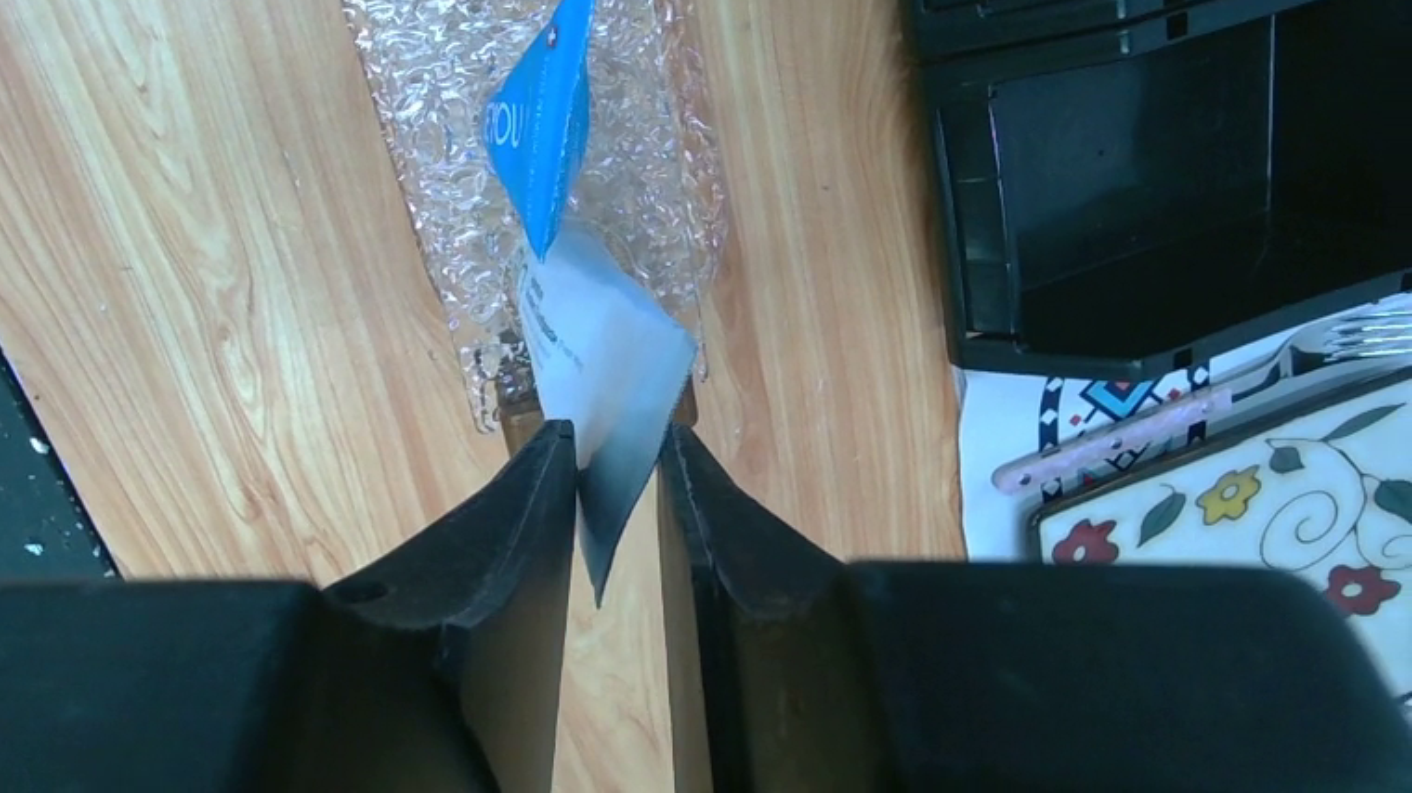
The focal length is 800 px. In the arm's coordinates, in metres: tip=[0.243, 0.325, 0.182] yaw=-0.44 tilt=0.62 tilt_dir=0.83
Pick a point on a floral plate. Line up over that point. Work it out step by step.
Floral plate: at (1288, 496)
Spot straight below the gripper: (584, 439)
Error right in the picture: about 0.371 m
Error up in the picture: about -0.128 m
Picture right, in the arm's axes = (cos(yaw), sin(yaw)) = (cos(-0.44), sin(-0.44)) = (0.905, -0.426)
Picture up, in the arm's axes = (-sin(yaw), cos(yaw)) = (0.426, 0.905)
Move = error right * picture right + error up * picture up = 0.371 * (0.905, -0.426) + (-0.128) * (0.426, 0.905) = (0.281, -0.274) m
Target = tip + move = (0.243, 0.325) + (0.281, -0.274) = (0.524, 0.051) m
Length of the move = sqrt(0.281^2 + (-0.274)^2) = 0.392 m
Lined up to begin with (within 0.02 m)? 0.392 >= 0.02, so no
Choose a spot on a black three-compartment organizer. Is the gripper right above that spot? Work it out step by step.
Black three-compartment organizer: at (1163, 41)
Spot straight below the gripper: (584, 439)
Error right in the picture: about 0.187 m
Error up in the picture: about 0.076 m
Picture right, in the arm's axes = (cos(yaw), sin(yaw)) = (cos(-0.44), sin(-0.44)) = (0.905, -0.426)
Picture up, in the arm's axes = (-sin(yaw), cos(yaw)) = (0.426, 0.905)
Move = error right * picture right + error up * picture up = 0.187 * (0.905, -0.426) + 0.076 * (0.426, 0.905) = (0.202, -0.011) m
Target = tip + move = (0.243, 0.325) + (0.202, -0.011) = (0.445, 0.314) m
Length of the move = sqrt(0.202^2 + (-0.011)^2) = 0.202 m
Lined up (within 0.02 m)? 0.202 >= 0.02, so no
